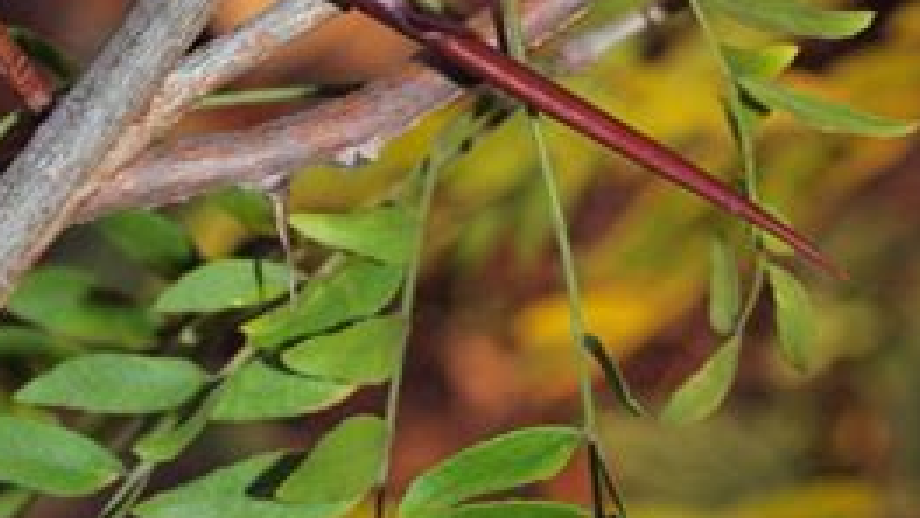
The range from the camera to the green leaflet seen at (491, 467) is 17.2 inches.
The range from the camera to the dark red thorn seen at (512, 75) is 16.3 inches.
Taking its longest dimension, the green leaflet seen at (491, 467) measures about 0.9 inches.
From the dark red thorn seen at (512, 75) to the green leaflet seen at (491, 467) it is 2.0 inches.
